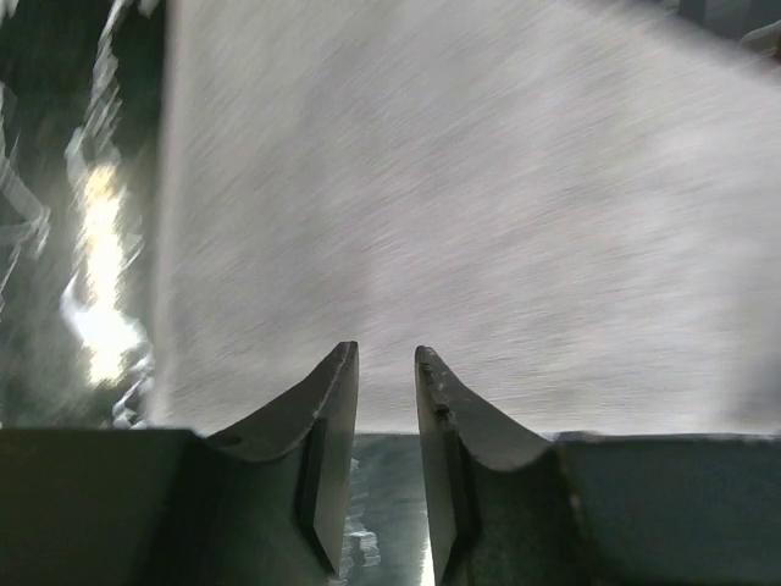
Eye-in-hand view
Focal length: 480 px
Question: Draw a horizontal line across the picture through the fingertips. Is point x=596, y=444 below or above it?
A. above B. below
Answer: B

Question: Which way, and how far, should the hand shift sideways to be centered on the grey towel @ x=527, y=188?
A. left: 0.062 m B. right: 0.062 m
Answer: B

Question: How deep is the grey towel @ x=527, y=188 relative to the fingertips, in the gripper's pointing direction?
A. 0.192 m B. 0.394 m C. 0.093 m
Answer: C

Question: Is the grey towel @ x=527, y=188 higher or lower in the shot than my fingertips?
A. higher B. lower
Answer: A

